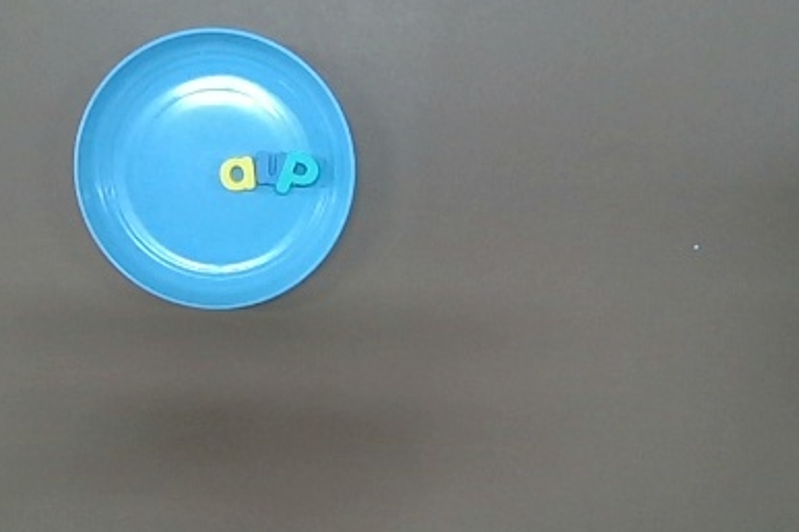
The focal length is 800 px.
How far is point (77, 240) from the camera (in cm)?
59.3
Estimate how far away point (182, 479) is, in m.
0.624
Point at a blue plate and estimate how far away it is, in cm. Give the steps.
Location: (213, 147)
Endpoints: (75, 169), (354, 169)
Size in the image = 354 − 75 = 279 px
Physical size ≈ 19.6 cm
Distance from the camera = focal length × physical size / size in the image = 800 × 19.6 / 279 = 56.2 cm
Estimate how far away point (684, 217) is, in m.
0.602
